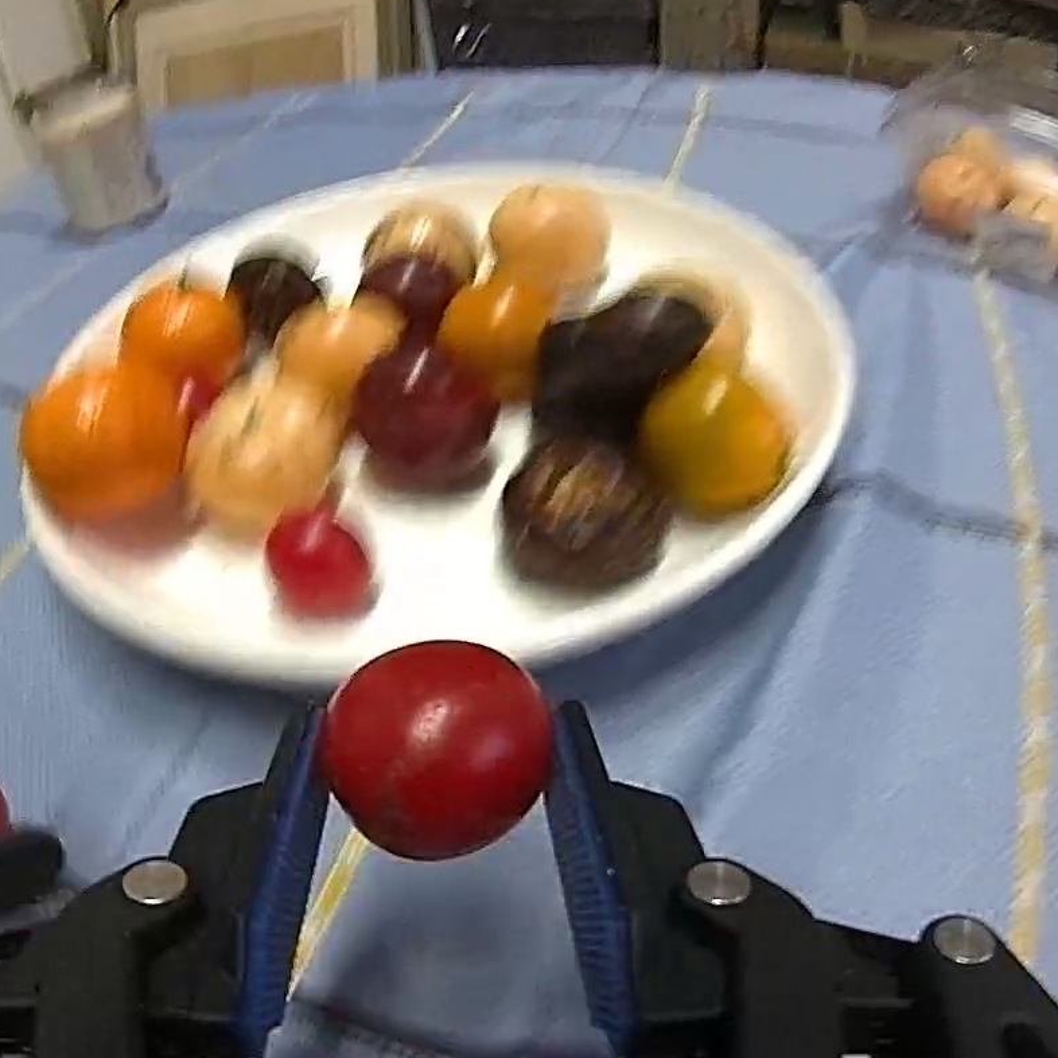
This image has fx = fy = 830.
Is the width of the dark wrinkled fruit at (583, 514) under 3 centimeters? (Y/N) N
How should the dark wrinkled fruit at (583, 514) be displaced, using the camera's left/right, up/down and forward/back directions, so that it sits where the plate at (463, 587) is? left: 2.7 centimeters / down: 1.8 centimeters / forward: 1.8 centimeters
